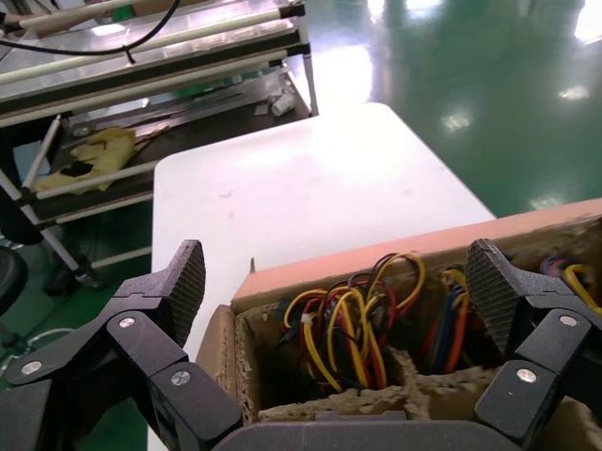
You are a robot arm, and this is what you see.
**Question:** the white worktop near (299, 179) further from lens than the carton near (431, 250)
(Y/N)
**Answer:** Y

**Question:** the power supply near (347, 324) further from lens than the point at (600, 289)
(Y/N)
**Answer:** N

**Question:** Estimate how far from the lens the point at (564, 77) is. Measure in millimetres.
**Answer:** 2429 mm

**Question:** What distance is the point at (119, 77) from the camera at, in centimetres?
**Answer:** 123.0 cm

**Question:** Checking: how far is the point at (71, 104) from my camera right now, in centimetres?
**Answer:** 123.1 cm

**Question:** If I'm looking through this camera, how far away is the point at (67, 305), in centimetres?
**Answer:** 174.9 cm

